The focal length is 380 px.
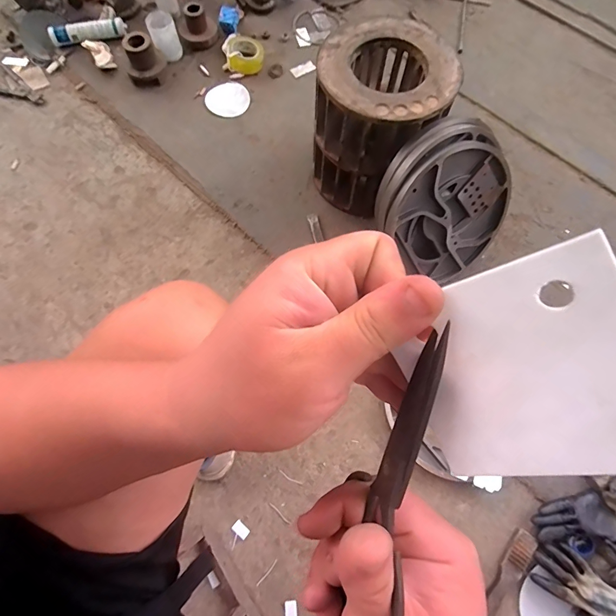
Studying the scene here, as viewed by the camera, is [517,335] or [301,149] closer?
[517,335]

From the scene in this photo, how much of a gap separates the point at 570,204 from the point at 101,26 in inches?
59.29

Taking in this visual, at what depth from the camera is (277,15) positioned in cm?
128.5

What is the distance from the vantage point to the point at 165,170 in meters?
1.069

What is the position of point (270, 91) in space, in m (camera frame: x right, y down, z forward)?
(-0.115, -0.671, 1.164)

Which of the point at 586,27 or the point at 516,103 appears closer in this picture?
the point at 516,103

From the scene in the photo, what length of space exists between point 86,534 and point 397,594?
0.287 meters

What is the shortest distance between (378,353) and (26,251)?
114.8 centimetres

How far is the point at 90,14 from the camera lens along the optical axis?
1285 millimetres

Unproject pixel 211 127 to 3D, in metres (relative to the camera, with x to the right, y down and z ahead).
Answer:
(-0.286, -0.538, 1.121)

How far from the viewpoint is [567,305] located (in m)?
0.133

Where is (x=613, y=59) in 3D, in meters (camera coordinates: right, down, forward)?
(1.043, -0.850, 1.287)

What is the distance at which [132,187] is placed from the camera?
1051 mm

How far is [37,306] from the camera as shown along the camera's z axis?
933mm

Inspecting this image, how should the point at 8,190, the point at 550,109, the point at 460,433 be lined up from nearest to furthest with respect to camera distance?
the point at 460,433 < the point at 8,190 < the point at 550,109

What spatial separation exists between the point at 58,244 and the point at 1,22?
855 millimetres

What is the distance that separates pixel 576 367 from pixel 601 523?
915 millimetres

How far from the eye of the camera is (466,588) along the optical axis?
0.183 meters

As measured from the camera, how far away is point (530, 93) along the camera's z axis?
122.2 cm

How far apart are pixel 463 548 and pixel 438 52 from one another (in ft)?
3.004

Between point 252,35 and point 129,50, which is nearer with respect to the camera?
point 129,50

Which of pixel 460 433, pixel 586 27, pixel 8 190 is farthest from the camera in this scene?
pixel 586 27

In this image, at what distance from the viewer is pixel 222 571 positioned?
2.429ft
